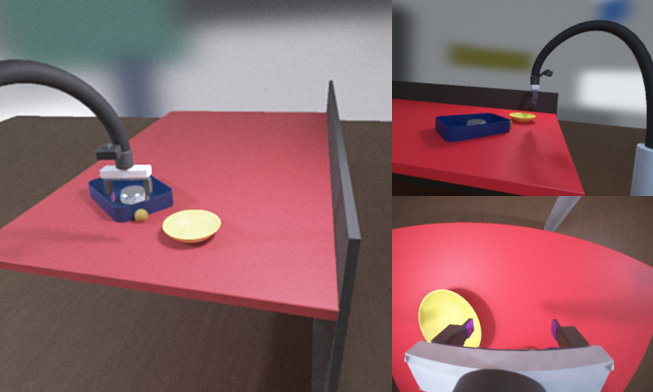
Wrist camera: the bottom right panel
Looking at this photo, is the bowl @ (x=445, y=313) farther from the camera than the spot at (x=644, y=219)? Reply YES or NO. NO.
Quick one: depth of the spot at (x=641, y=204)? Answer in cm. Somewhere near 94.0 centimetres.
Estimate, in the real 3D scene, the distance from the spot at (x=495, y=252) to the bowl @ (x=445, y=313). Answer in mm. I get 178 millimetres.
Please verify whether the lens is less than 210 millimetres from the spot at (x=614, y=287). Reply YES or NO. NO.
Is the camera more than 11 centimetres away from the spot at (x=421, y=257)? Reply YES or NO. YES.
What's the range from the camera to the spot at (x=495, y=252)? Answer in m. I'd estimate 0.261 metres.
